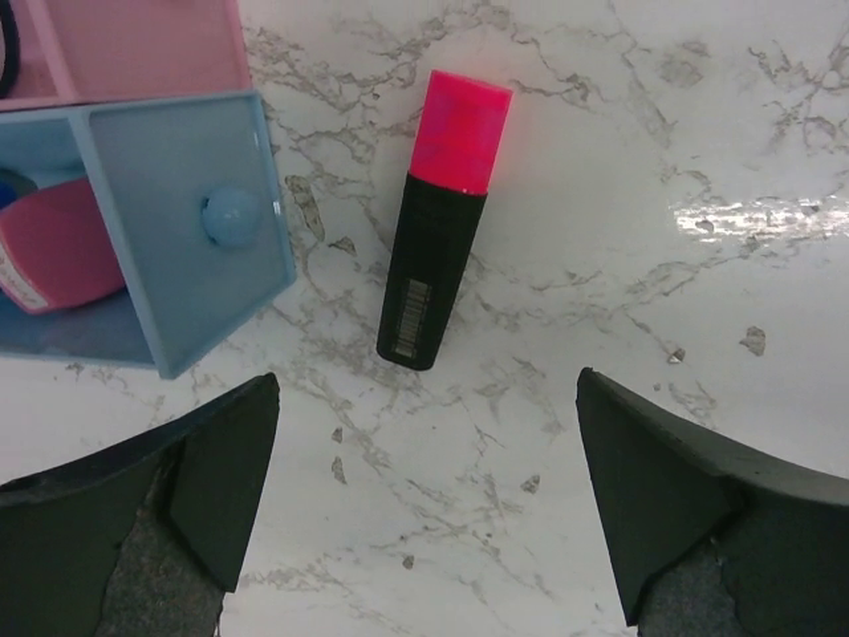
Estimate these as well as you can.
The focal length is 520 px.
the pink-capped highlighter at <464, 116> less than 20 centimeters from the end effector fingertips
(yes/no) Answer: yes
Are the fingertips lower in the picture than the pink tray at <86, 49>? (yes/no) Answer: yes
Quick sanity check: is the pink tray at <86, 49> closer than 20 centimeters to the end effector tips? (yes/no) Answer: yes
